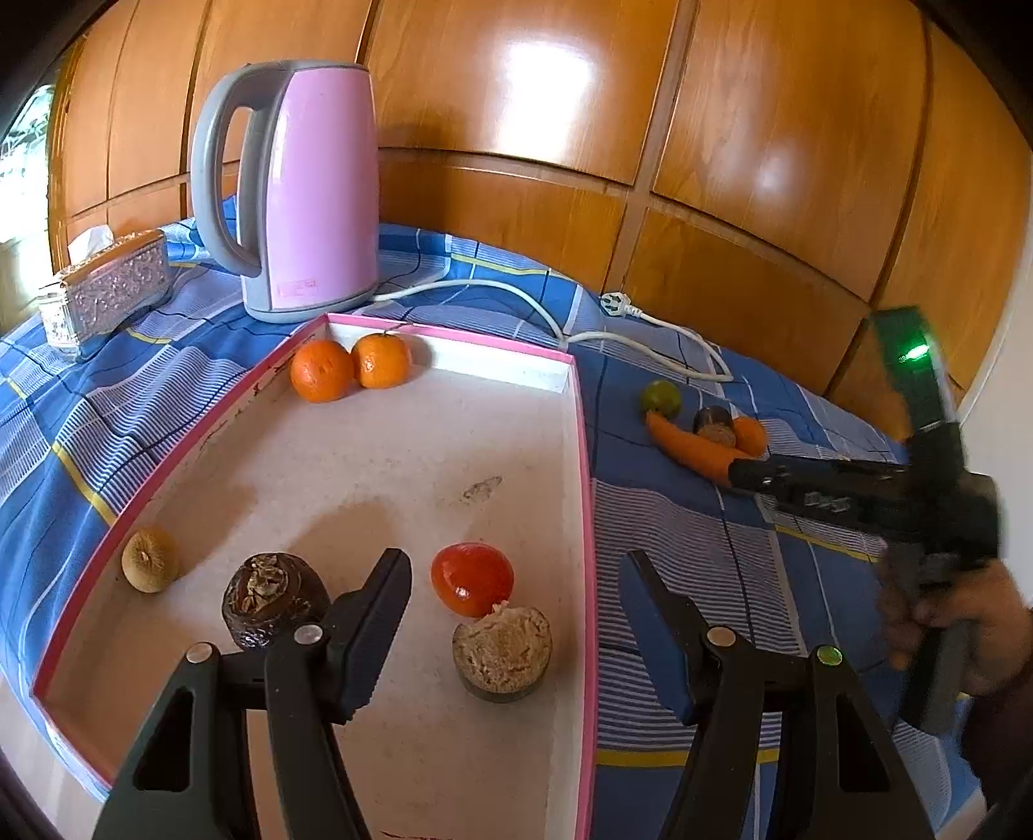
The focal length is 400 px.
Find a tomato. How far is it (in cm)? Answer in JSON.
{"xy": [470, 576], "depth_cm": 13.4}
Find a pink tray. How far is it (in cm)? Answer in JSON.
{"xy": [577, 454], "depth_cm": 18.9}
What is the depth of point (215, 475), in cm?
16.0
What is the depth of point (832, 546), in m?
0.227
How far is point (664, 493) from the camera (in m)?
0.234
